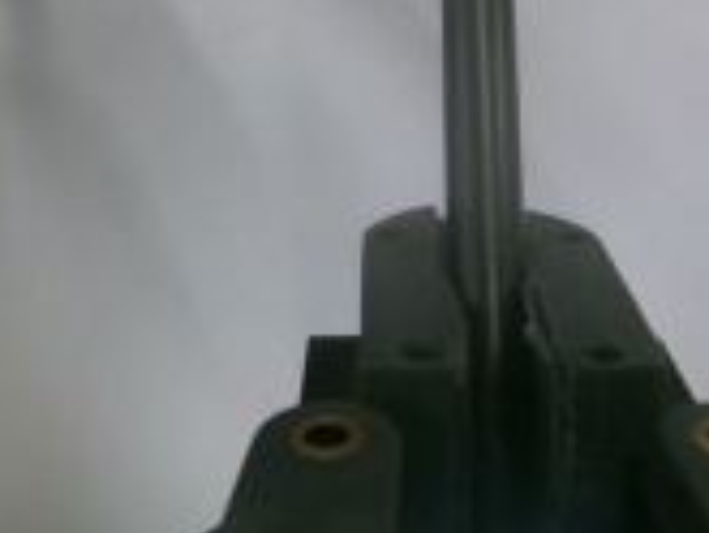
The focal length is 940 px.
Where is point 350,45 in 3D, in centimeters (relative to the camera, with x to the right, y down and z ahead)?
(-0.1, -6.5, 27.2)

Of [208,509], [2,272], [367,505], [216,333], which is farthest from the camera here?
[2,272]

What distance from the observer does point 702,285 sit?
0.651 ft

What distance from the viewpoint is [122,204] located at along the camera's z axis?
0.253m

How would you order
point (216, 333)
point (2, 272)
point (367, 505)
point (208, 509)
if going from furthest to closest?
point (2, 272) > point (216, 333) > point (208, 509) > point (367, 505)

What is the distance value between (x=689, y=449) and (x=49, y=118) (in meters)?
0.250

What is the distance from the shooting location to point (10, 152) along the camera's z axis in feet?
0.905

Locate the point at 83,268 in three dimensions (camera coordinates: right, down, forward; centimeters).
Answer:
(-6.9, 0.0, 24.1)

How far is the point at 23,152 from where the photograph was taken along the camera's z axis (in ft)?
0.901

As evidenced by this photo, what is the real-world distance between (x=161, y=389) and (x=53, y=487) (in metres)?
0.030

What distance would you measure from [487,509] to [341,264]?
0.144 meters

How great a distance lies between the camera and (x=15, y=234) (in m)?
0.255

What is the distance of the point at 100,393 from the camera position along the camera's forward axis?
217 millimetres

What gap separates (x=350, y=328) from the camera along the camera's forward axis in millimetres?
211

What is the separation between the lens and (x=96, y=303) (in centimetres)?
23.4

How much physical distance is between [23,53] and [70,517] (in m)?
0.168

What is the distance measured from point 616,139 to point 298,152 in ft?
0.271

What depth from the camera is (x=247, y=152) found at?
0.254 m

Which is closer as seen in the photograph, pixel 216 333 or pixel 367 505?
pixel 367 505

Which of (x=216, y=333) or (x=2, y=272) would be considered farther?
(x=2, y=272)

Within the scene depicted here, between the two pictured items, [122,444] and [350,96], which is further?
[350,96]

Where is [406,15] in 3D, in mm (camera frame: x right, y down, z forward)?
(16, -75, 274)

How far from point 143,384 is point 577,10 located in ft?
0.508
